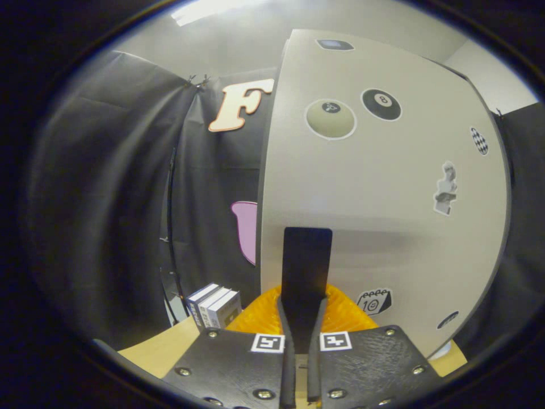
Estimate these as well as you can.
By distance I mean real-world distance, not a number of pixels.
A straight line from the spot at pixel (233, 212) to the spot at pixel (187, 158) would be 33 cm long.
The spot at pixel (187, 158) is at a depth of 69 cm.
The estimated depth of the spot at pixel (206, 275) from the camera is 66 cm.
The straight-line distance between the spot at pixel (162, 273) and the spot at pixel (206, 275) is 26 cm.
